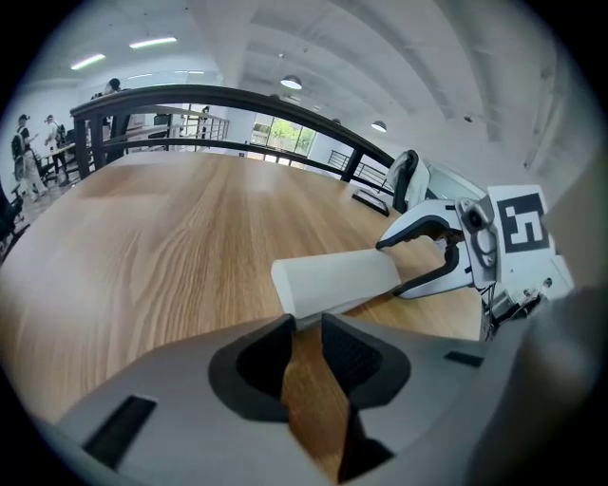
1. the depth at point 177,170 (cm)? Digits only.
25.5
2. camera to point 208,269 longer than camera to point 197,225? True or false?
false
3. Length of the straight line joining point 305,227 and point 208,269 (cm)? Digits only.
15.1
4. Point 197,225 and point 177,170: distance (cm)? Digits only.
24.7
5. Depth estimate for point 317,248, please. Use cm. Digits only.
19.8
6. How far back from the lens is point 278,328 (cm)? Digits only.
8.1
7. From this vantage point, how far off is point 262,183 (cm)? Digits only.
31.9
